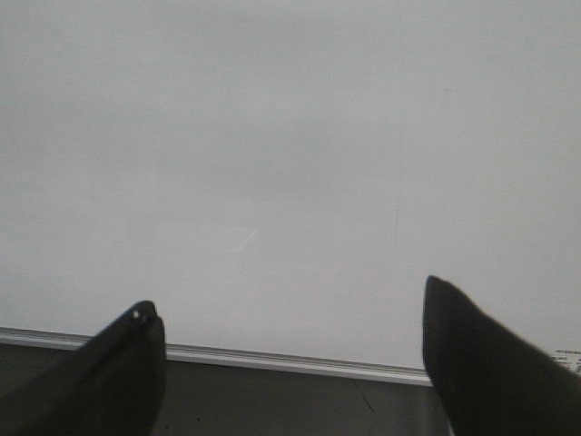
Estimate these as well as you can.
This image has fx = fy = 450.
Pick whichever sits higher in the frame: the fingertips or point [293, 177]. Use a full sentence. Point [293, 177] is higher in the frame.
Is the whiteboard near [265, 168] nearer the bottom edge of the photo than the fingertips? No.
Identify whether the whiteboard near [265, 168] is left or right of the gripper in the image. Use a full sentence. In the photo, the whiteboard near [265, 168] is found to the left of the gripper.
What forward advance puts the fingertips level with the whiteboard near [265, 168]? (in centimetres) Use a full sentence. The forward distance from the fingertips along the tool axis to the whiteboard near [265, 168] is 22.4 centimetres.
